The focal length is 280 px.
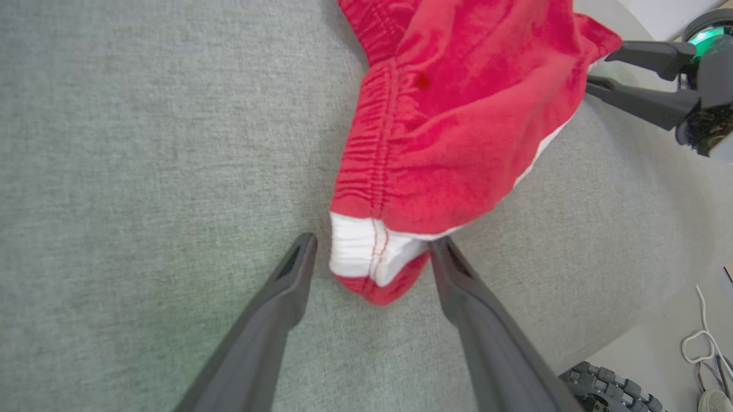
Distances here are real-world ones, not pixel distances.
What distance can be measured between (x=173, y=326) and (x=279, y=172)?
0.195 ft

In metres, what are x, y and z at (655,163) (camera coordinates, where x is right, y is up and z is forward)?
(0.247, 0.028, 0.230)

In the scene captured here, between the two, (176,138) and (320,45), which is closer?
(176,138)

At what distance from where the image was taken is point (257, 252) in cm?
9.8

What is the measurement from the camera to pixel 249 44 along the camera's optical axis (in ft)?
0.400

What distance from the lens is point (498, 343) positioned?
0.062 metres

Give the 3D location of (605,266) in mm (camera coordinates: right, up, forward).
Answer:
(148, -43, 170)

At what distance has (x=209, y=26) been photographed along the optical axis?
0.119m

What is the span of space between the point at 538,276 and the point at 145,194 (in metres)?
0.176

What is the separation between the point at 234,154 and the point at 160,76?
0.041m

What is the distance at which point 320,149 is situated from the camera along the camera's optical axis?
0.385ft

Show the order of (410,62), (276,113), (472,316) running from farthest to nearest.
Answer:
1. (276,113)
2. (410,62)
3. (472,316)

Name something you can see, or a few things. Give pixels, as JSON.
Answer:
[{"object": "white cable", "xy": [704, 344]}]

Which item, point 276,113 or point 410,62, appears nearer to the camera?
point 410,62

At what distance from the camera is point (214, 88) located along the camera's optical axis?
11.0cm

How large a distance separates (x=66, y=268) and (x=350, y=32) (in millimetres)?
147

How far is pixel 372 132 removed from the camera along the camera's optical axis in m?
0.086

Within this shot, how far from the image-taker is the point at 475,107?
0.087 m
